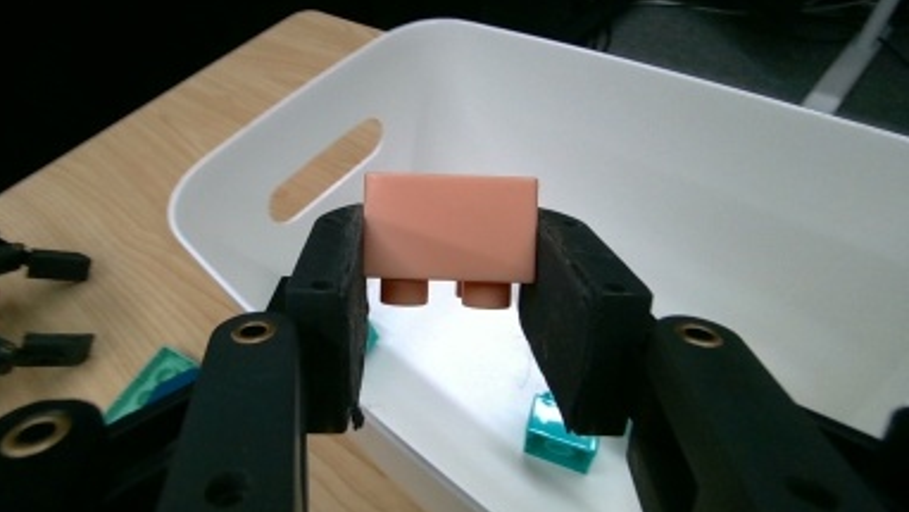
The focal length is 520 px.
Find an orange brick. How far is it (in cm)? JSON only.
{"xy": [448, 239], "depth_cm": 9.7}
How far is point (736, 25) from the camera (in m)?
1.612
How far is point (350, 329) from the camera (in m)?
0.079
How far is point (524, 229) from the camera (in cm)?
9.6
